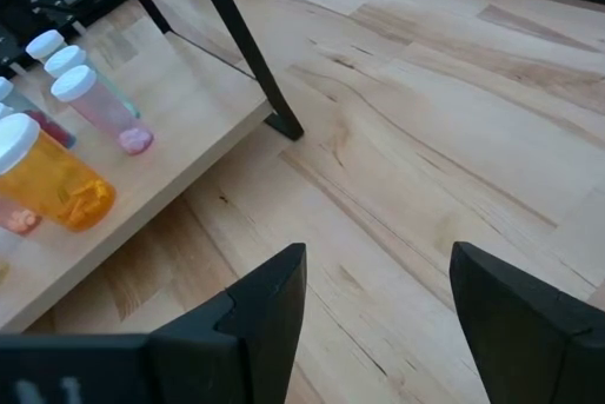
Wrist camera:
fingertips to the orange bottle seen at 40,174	22 cm
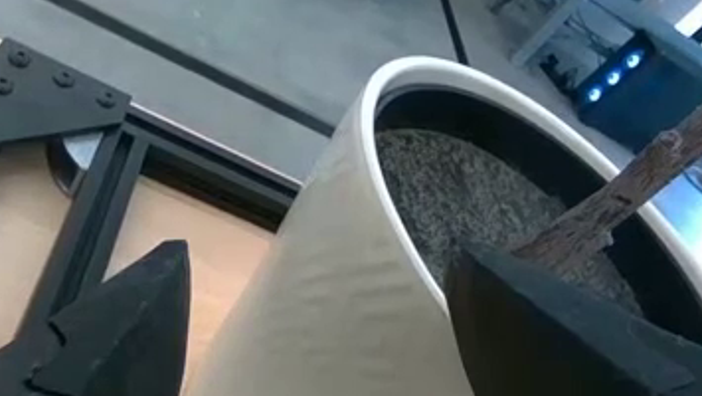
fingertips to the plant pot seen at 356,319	3 cm
